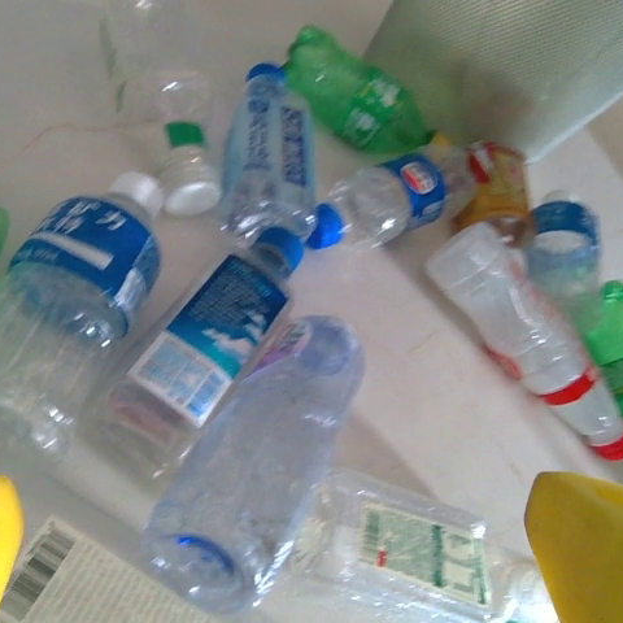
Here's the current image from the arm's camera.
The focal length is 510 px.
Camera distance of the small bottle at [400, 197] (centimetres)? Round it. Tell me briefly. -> 36 cm or so.
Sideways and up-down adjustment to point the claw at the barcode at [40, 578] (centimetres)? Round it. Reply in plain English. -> 8 cm left and 8 cm down in the end effector's frame.
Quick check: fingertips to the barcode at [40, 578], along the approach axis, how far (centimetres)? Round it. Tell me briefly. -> Approximately 4 cm.
